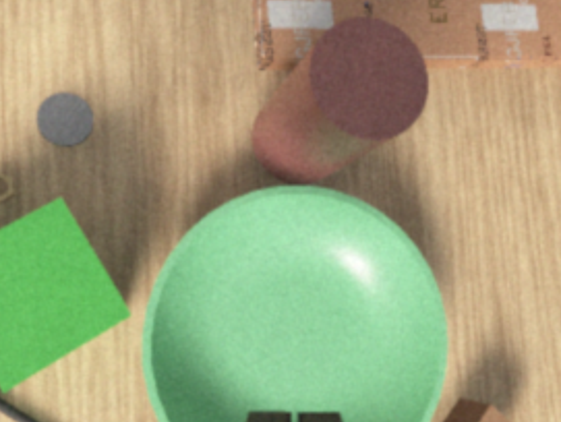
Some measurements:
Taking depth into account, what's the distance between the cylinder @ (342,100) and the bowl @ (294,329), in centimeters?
Around 10.1cm
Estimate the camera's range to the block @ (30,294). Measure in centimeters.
Around 21.5cm
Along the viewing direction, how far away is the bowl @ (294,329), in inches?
Around 10.7in
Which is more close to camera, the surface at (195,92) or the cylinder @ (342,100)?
The cylinder @ (342,100)
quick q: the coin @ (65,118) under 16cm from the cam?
Nope
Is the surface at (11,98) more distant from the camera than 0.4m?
Nope
